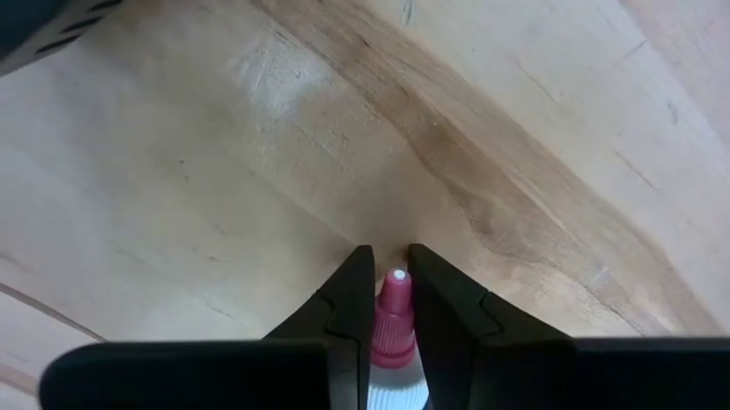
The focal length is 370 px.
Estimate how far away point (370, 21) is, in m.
0.086
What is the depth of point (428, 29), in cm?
8.7
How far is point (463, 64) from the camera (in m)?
0.090
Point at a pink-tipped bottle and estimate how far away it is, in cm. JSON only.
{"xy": [399, 388], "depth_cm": 11.2}
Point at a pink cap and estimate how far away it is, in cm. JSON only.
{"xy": [394, 337], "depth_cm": 10.3}
